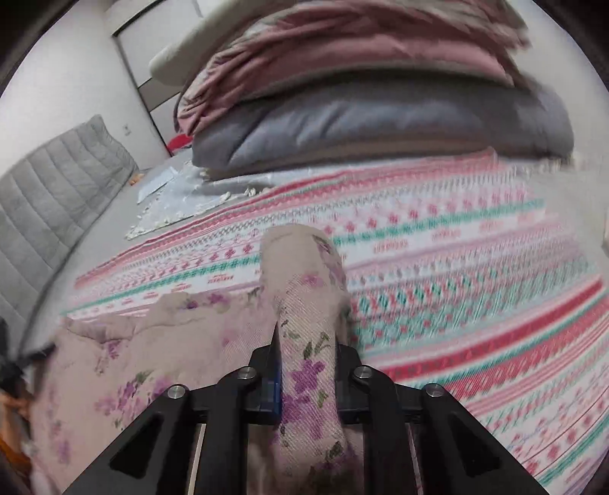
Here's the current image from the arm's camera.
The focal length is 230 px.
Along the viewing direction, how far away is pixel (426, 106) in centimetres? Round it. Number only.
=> 30
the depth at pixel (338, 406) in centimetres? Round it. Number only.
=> 7
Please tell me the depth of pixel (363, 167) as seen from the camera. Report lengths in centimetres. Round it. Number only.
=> 38
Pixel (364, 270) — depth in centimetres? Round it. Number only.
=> 24
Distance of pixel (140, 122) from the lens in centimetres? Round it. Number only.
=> 131
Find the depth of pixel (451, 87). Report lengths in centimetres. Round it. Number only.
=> 27
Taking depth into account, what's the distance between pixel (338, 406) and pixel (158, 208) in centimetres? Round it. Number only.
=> 67
